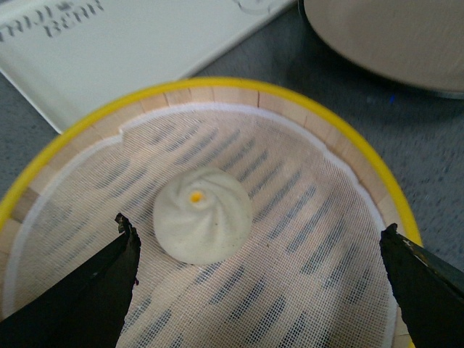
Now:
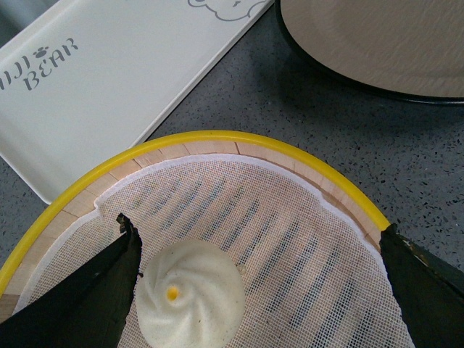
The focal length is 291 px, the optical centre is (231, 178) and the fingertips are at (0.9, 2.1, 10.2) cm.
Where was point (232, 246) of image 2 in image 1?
[241, 184]
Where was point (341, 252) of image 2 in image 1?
[336, 197]
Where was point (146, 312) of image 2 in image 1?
[167, 213]
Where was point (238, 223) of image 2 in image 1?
[248, 166]
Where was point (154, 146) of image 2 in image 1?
[187, 84]
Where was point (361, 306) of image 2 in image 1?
[348, 239]
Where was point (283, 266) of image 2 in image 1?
[285, 204]
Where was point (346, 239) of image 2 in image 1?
[341, 186]
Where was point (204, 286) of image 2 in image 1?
[223, 197]
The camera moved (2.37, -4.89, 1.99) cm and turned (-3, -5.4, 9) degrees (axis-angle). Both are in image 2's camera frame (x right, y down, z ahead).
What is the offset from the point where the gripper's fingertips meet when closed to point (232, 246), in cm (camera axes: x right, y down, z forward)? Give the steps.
Same point in image 1: (241, 184)
Lens distortion: small
With the camera's turn undone = (241, 184) rotated by (3, 5.4, -9) degrees = (268, 165)
Parallax in y = 165 - 246 = -81 px
Pixels from centre = 165 - 178 = -13 px
Depth = (focal length * move down - pixels from centre * move ahead) / parallax = (291 * (-4.89) - (-13) * 1.99) / (-81) = (-1422.99 - (-25.87)) / (-81) = -1397.12 / (-81) = 17.2 cm
Right of the camera = (x - centre x) * depth / focal length = (232 - 231) * 17.2 / 291 = 0.1 cm
Down from the camera = (y - centre y) * depth / focal length = (246 - 178) * 17.2 / 291 = 4.0 cm
Offset = (right, down, depth) - fingertips = (0.1, 4.0, 17.2) - (0.9, 2.1, 10.2) = (-0.8, 1.9, 7.0) cm
If I closed now, would that point be between the fingertips? no
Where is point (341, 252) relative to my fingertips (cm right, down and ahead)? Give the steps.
Same point in image 1: (336, 197)
Lens distortion: small
With the camera's turn undone = (336, 197) rotated by (3, 5.4, -9) degrees = (369, 163)
Parallax in y = 163 - 252 = -89 px
Pixels from centre = 163 - 178 = -15 px
Depth = (focal length * move down - pixels from centre * move ahead) / parallax = (291 * (-4.89) - (-15) * 1.99) / (-89) = (-1422.99 - (-29.85)) / (-89) = -1393.14 / (-89) = 15.7 cm
Right of the camera = (x - centre x) * depth / focal length = (341 - 231) * 15.7 / 291 = 5.9 cm
Down from the camera = (y - centre y) * depth / focal length = (252 - 178) * 15.7 / 291 = 4.0 cm
Offset = (right, down, depth) - fingertips = (5.9, 4.0, 15.7) - (0.9, 2.1, 10.2) = (5.0, 1.9, 5.5) cm
If I closed now, would that point be between the fingertips? no
